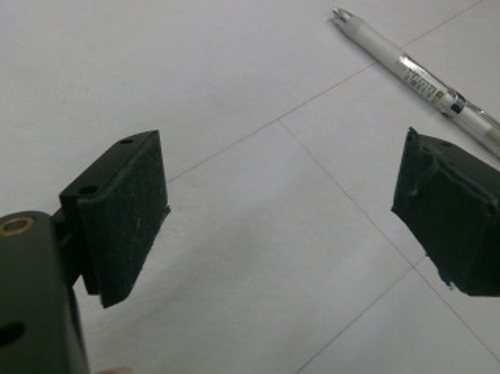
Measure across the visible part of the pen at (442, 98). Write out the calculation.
True size ≈ 1.3 cm
Edge pixels: (436, 107), (451, 87)
Size in the image = √((451 - 436)² + (107 - 87)²) = 25 px
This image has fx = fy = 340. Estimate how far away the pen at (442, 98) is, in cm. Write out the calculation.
Depth = focal length · true size / size in the image = 340 · 1.3 / 25 = 17.7 cm
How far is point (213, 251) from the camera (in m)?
0.139
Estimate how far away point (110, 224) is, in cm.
7.4
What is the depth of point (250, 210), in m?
0.148
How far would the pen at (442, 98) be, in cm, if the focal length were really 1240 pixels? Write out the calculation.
Depth = focal length · true size / size in the image = 1240 · 1.3 / 25 = 64.5 cm
